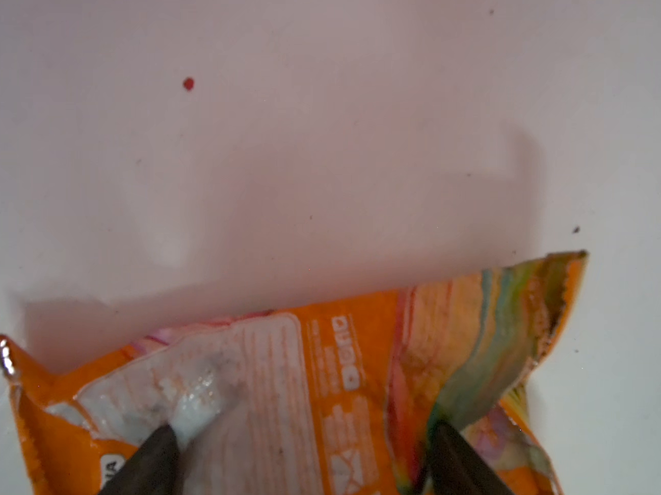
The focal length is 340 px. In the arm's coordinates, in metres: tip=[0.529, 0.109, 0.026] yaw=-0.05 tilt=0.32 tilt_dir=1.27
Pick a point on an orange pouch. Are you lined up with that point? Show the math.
Orange pouch: at (346, 463)
Where the gripper would land: (294, 452)
Gap right in the picture ~ 0.008 m
Gap up in the picture ~ 0.014 m (as if seen from straight overhead; perspective puts the point's pixel below the landing spot)
Picture right, in the arm's axes = (cos(yaw), sin(yaw)) = (cos(-0.05), sin(-0.05)) = (0.999, -0.050)
Picture up, in the arm's axes = (-sin(yaw), cos(yaw)) = (0.050, 0.999)
Move = gap right * picture right + gap up * picture up = 0.008 * (0.999, -0.050) + 0.014 * (0.050, 0.999) = (0.009, 0.014) m
Goal = tip + move = (0.529, 0.109) + (0.009, 0.014) = (0.538, 0.123) m
Length of the move = sqrt(0.009**2 + 0.014**2) = 0.017 m
Lined up (within 0.02 m)? 0.017 < 0.02, so yes
